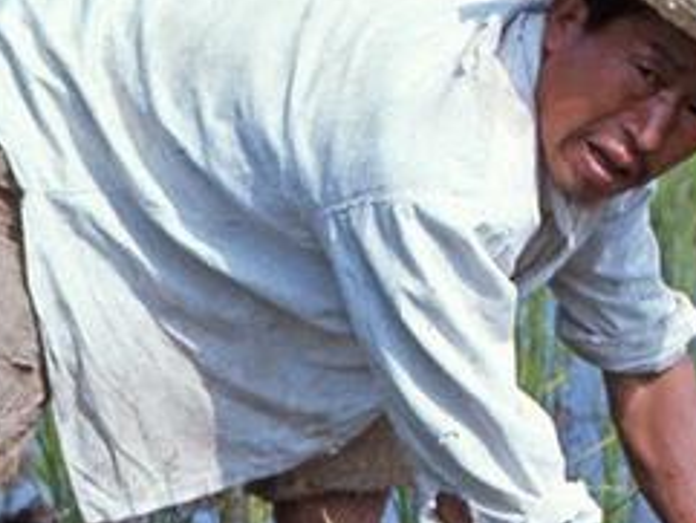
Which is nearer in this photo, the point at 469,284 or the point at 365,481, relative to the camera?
the point at 469,284

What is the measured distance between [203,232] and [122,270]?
127 millimetres

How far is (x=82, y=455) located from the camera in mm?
3505

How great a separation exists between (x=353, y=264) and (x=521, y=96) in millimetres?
252

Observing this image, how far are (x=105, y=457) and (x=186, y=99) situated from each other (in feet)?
1.53

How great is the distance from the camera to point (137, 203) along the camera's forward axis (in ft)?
11.1

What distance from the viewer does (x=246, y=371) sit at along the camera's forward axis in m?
3.48

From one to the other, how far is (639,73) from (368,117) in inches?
11.4

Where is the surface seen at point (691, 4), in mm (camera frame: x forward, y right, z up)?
(2934, 345, 258)

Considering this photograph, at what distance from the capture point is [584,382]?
551cm

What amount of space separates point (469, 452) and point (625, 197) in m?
0.44

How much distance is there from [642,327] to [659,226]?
2.97m

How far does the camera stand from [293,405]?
11.5 feet

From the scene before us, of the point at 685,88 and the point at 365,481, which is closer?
the point at 685,88

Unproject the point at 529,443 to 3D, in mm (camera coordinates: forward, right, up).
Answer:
(3053, 191, -191)

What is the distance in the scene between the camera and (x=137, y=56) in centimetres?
338

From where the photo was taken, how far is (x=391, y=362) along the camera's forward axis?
3.05 metres

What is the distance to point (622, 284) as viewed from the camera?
350 centimetres

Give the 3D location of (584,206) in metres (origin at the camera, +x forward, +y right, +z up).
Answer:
(3.21, 0.26, 0.06)

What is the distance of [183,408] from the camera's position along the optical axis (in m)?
3.49
